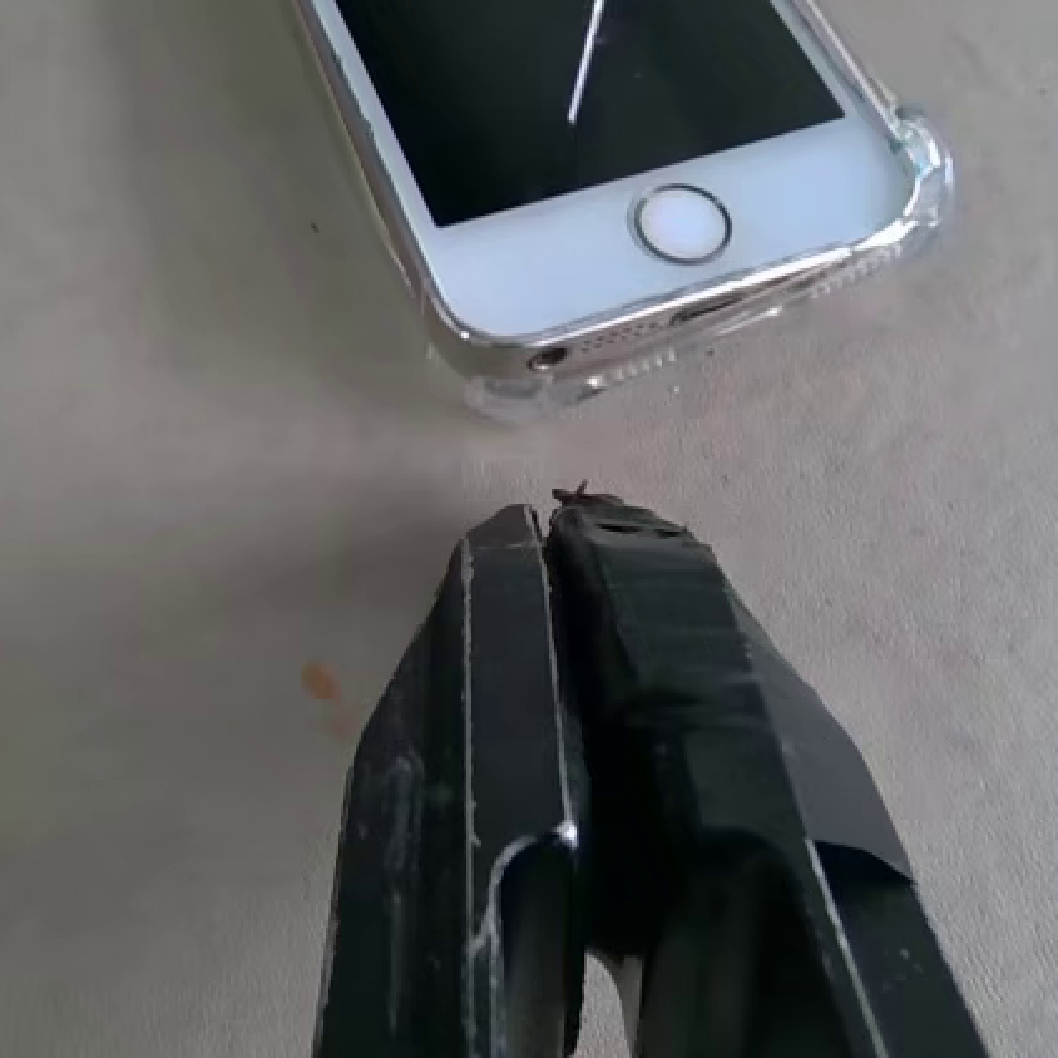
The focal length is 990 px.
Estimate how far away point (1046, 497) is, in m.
0.114
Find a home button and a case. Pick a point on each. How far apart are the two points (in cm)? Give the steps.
Home button: pixel (680, 221), depth ≈ 10.8 cm
Case: pixel (520, 377), depth ≈ 10.7 cm
Offset in the image plane ≈ 2.5 cm
Depth offset = 10.8 − 10.7 = 0.1 cm
Straight-line distance = √(offset in the image plane² + depth offset²) = √(2.5² + 0.1²) = 2.5 cm
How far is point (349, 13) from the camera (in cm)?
12.0
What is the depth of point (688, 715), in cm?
6.2
